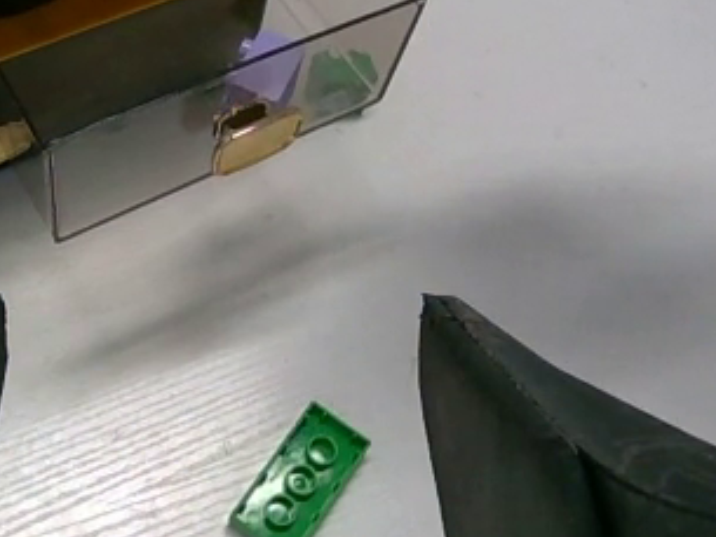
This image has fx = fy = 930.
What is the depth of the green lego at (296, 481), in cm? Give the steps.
Physical size: about 3.2 cm
Opposite edges: (269, 462), (330, 505)
Apparent size = sqrt((330 - 269)^2 + (505 - 462)^2) = 75 px
Distance = focal length * physical size / apparent size = 930 * 3.2 / 75 = 39.7 cm
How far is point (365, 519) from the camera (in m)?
0.396
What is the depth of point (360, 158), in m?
0.498
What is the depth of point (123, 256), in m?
0.448
